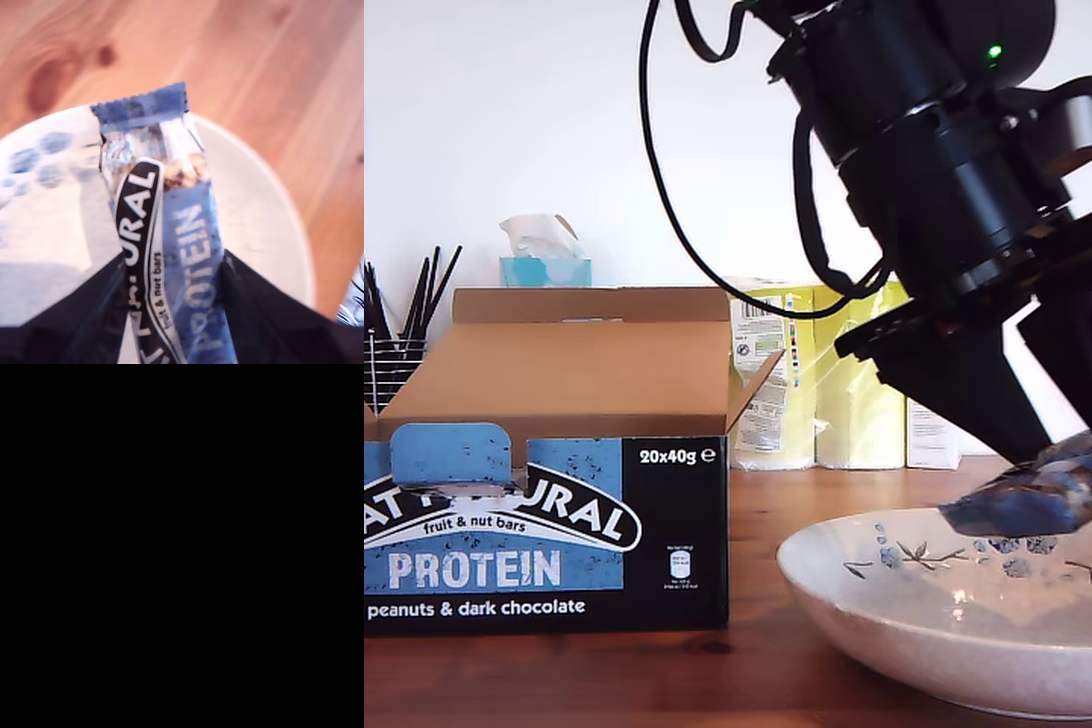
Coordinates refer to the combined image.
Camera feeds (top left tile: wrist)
Prompt: From the camera's point of view, is the bar seen at column 162, row 228 or the spot at column 207, row 72 farther away?
Response: spot at column 207, row 72

Prompt: How far does the spot at column 87, row 270 sit from the bar seen at column 162, row 228 (cm)?
Response: 8.3

Prompt: how far is it the spot at column 107, row 335 to the spot at column 178, row 311
I need it in cm.
Response: 3.3

Prompt: Assess if the spot at column 107, row 335 is at a larger distance from the camera than the spot at column 39, row 72. (yes/no)
Response: no

